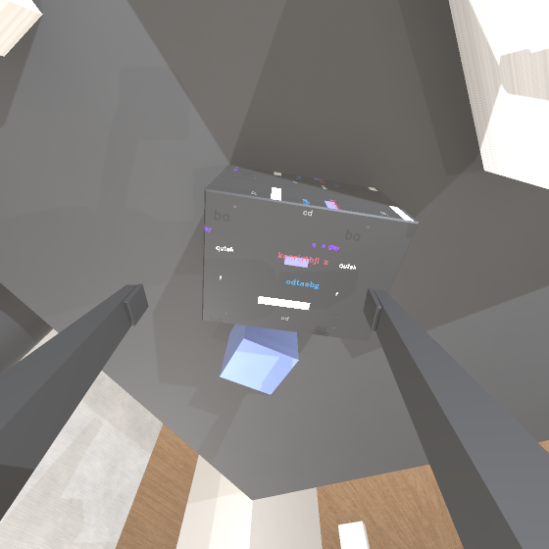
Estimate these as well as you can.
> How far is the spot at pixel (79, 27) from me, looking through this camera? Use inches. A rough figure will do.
6 in
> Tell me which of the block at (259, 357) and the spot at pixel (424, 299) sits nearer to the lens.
The block at (259, 357)
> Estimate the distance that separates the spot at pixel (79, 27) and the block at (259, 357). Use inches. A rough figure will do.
9 in
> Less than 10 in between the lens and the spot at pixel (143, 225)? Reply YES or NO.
YES
